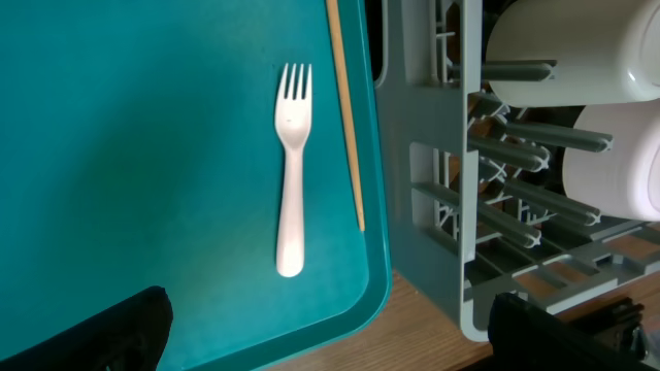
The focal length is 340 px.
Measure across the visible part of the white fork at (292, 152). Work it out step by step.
Actual span ≈ 15.8 cm
Opposite edges: (288, 276), (295, 65)
Span in pixels = √((295 − 288)² + (276 − 65)²) = 211 px
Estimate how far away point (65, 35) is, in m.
0.18
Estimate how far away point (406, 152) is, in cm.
21.9
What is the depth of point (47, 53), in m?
0.18
